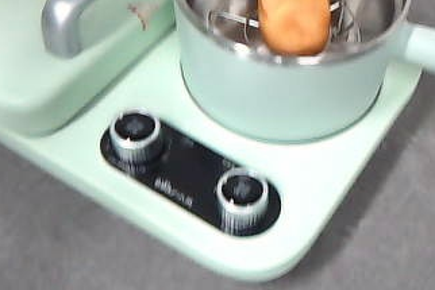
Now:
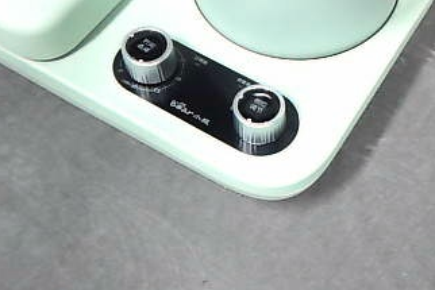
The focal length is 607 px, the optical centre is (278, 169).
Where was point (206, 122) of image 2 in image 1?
[189, 201]
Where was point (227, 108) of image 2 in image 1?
[211, 190]
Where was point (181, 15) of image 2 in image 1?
[171, 96]
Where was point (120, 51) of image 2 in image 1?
[109, 130]
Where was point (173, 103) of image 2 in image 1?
[158, 182]
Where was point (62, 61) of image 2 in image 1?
[50, 136]
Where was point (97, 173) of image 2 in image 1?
[78, 246]
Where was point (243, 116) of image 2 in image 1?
[226, 199]
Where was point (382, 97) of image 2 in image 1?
[363, 180]
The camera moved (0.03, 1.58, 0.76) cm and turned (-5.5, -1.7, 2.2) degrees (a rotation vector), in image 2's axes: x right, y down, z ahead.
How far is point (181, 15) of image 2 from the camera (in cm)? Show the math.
Same point in image 1: (171, 96)
Lens distortion: small
Without the rotation = (171, 96) rotated by (5.5, 1.7, -2.2) degrees = (184, 40)
Disparity in y = 40 − 15 = 25 px
Pixels from centre = 40 − 169 = -129 px
Depth = (focal length × move down − pixels from centre × move ahead) ÷ disparity = (607 × 1.58 − (-129) × 0.76) ÷ 25 = (959.06 − (-98.04)) ÷ 25 = 1057.1 ÷ 25 = 42.3 cm
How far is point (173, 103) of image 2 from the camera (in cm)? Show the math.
Same point in image 1: (158, 182)
Lens distortion: small
Without the rotation = (158, 182) rotated by (5.5, 1.7, -2.2) degrees = (176, 128)
Disparity in y = 128 − 103 = 25 px
Pixels from centre = 128 − 169 = -41 px
Depth = (focal length × move down − pixels from centre × move ahead) ÷ disparity = (607 × 1.58 − (-41) × 0.76) ÷ 25 = (959.06 − (-31.16)) ÷ 25 = 990.22 ÷ 25 = 39.6 cm
